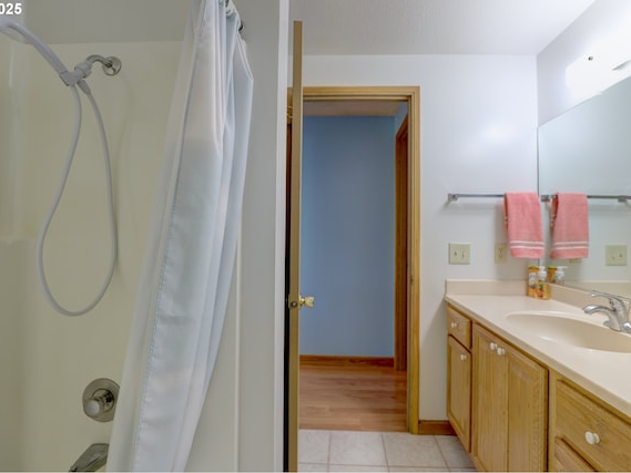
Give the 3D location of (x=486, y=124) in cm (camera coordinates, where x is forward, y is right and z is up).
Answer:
(192, 112, 73)

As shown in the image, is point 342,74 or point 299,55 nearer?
point 299,55

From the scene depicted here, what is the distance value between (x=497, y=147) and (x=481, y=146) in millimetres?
100

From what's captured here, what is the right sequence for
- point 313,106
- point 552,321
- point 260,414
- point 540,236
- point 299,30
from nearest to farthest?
point 260,414 < point 299,30 < point 552,321 < point 540,236 < point 313,106

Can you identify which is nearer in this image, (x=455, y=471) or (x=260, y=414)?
(x=260, y=414)

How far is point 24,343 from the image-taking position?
893 mm

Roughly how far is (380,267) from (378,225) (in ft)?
1.37

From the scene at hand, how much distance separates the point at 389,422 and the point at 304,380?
0.85m

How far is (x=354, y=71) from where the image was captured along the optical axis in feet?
6.55

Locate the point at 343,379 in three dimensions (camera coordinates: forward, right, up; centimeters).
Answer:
(264, 25, -125)

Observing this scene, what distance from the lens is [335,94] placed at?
1986 millimetres

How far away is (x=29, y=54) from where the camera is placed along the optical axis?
0.92 metres

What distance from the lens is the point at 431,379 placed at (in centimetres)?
192

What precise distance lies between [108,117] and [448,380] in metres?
2.13

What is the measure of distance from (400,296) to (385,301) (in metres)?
0.19

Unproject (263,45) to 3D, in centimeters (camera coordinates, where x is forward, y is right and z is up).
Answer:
(86, -15, 54)

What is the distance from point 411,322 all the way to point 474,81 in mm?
1634

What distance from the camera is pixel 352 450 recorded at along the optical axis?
5.68ft

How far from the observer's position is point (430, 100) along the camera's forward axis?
1953 mm

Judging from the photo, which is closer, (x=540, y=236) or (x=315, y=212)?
(x=540, y=236)

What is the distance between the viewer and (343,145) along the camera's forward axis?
9.76 feet

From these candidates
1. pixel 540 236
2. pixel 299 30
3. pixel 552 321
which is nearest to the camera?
pixel 299 30

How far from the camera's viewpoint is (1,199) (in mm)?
907
